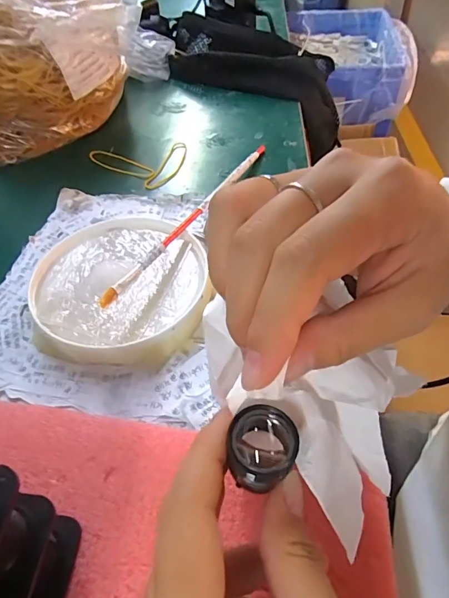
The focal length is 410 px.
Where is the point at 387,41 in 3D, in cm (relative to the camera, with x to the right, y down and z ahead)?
(53.0, -84.0, 136.4)

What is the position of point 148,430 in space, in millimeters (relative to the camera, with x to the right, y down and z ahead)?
(-40, 69, 216)

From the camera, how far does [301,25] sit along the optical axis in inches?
58.46

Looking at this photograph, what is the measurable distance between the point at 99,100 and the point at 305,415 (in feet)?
1.272

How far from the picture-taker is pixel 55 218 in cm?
34.5

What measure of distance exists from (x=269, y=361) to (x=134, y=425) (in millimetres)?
120

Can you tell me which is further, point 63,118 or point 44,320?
point 63,118

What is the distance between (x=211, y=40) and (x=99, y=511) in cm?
54.2

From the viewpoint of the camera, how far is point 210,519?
11.8 cm

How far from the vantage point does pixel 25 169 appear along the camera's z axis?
432 millimetres

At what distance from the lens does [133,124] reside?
458 millimetres

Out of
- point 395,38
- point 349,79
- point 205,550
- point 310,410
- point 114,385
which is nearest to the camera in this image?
point 205,550

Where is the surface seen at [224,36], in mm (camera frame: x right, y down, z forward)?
(0, -328, 516)

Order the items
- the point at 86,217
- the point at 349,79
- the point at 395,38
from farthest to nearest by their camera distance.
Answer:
the point at 395,38 > the point at 349,79 > the point at 86,217

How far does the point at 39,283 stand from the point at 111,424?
120 mm

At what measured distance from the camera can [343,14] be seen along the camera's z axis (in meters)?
1.469

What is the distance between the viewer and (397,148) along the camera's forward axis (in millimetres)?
1114

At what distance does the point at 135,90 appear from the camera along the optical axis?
50.1 cm

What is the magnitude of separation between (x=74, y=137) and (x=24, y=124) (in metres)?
0.049

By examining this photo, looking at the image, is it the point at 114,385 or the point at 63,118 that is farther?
the point at 63,118

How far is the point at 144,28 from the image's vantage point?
514 millimetres

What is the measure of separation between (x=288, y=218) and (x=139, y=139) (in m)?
0.352

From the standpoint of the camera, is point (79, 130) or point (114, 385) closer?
point (114, 385)
